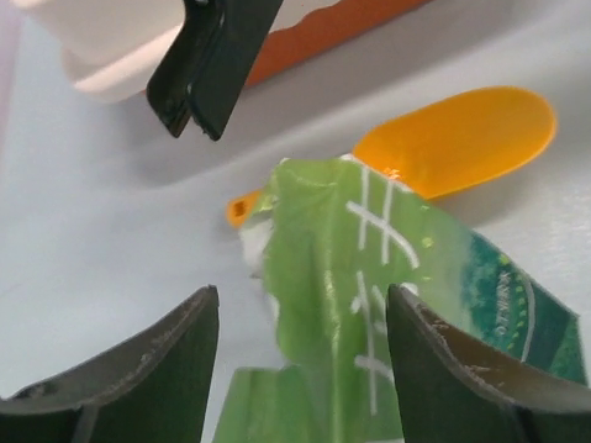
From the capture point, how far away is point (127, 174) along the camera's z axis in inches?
18.49

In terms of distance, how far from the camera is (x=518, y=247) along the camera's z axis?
0.988 feet

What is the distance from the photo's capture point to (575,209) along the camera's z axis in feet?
0.961

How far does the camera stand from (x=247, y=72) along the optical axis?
0.544 feet

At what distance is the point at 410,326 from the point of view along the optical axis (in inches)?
4.46

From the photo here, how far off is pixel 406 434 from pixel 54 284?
441 millimetres

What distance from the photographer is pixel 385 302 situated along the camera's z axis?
0.529ft

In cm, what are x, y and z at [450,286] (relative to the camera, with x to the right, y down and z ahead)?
(6.1, 2.6, 18.7)

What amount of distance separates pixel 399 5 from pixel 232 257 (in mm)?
233

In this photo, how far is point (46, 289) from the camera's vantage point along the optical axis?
1.565 ft

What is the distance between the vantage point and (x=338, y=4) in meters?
0.336

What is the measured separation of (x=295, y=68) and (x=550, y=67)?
0.198 meters

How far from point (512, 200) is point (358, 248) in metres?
0.195

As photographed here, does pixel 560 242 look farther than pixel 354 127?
No

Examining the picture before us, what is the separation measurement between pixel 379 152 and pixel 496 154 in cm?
7.7

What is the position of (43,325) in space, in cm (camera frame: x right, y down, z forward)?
(-24.2, 10.0, 46.6)

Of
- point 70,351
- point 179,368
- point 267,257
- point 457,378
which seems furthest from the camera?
point 70,351

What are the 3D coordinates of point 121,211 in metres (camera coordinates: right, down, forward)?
(-0.164, -0.009, 0.460)

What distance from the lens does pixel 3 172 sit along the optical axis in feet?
1.805

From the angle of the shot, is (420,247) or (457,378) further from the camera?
(420,247)

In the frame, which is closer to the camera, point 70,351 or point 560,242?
point 560,242

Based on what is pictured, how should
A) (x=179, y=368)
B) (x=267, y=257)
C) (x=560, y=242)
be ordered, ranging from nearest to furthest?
(x=179, y=368)
(x=267, y=257)
(x=560, y=242)

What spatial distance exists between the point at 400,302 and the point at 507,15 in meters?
0.304
